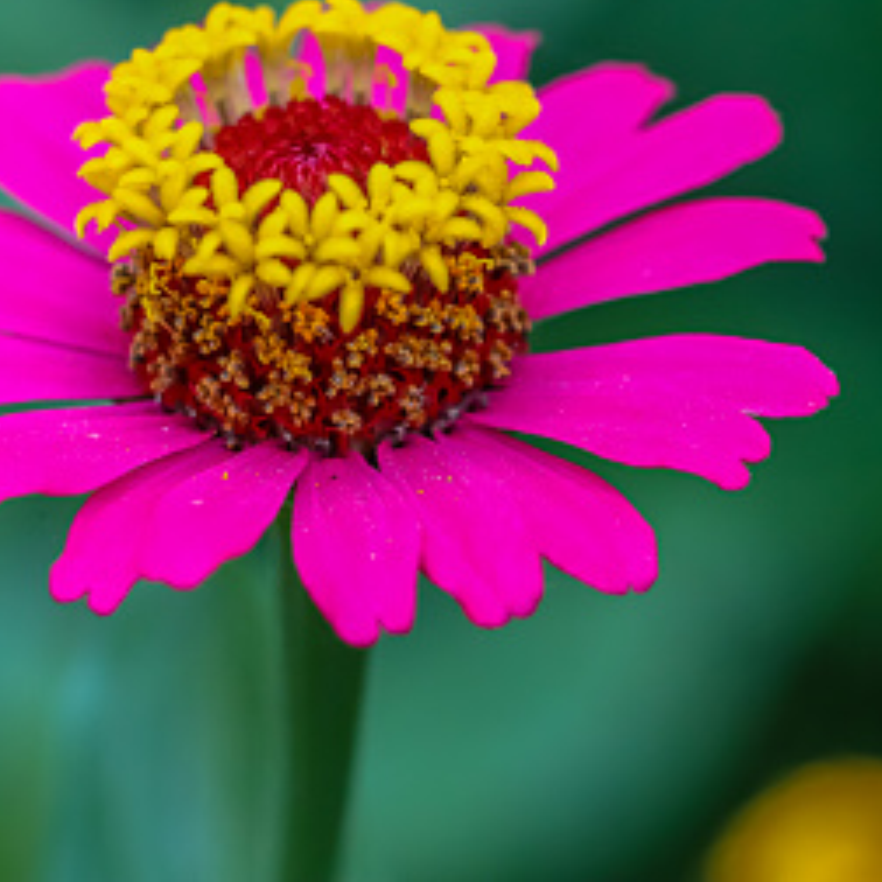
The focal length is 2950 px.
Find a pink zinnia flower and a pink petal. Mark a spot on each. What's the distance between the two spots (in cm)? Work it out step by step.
Pink zinnia flower: pixel (334, 309), depth ≈ 18.1 cm
Pink petal: pixel (663, 400), depth ≈ 17.4 cm
Gap across the image ≈ 2.0 cm
Depth gap = 18.1 - 17.4 = 0.7 cm
Total distance = sqrt(gap across the image^2 + depth gap^2) = sqrt(2.0^2 + 0.7^2) = 2.1 cm
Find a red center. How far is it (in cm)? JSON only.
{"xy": [316, 145], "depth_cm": 18.5}
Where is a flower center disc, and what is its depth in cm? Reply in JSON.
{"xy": [316, 222], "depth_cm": 17.8}
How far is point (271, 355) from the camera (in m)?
0.179
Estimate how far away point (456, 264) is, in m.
0.183
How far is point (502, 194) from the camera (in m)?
0.183
